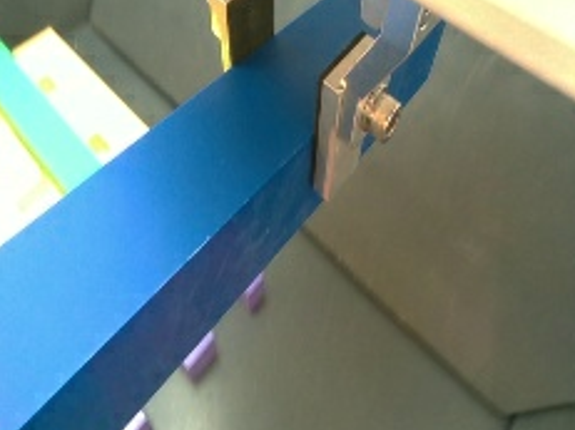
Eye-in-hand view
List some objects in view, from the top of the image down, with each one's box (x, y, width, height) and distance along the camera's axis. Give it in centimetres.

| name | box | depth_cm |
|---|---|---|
| purple block | [241, 273, 25, 40] | 37.1 |
| purple block | [182, 331, 35, 49] | 33.8 |

